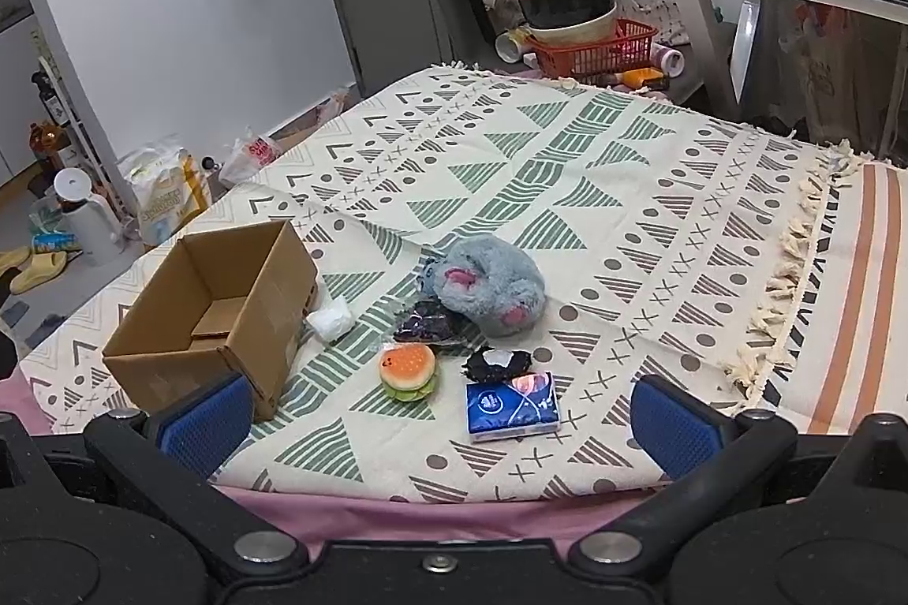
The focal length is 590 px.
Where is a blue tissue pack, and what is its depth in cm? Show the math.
Location: (512, 408)
Endpoints: (467, 413), (556, 400)
Size in pixels = sqrt((556 - 467)^2 + (413 - 400)^2) = 90 px
Real size: about 7.2 cm
Depth = focal length * real size / size in pixels = 590 * 7.2 / 90 = 47.2 cm
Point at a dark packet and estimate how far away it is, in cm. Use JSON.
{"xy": [427, 325], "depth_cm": 52.7}
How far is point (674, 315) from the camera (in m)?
0.512
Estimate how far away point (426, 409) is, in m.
0.491
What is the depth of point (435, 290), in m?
0.536
